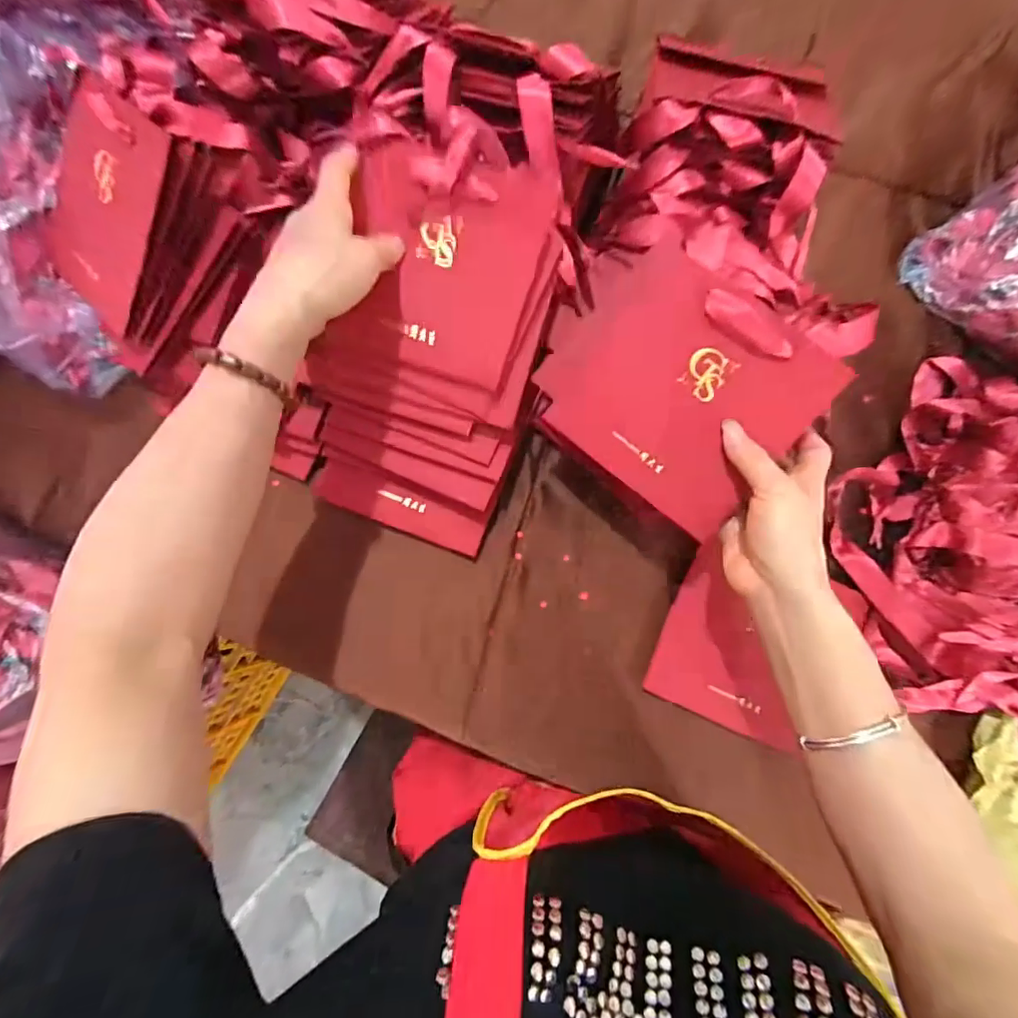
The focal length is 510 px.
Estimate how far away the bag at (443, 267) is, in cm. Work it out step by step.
Edge pixels: (527, 162), (480, 389)
Actual size ≈ 16.1 cm
Apparent size = √((527 − 480)² + (389 − 162)²) = 232 px
Depth = focal length × actual size ÷ apparent size = 510 × 16.1 ÷ 232 = 35.4 cm
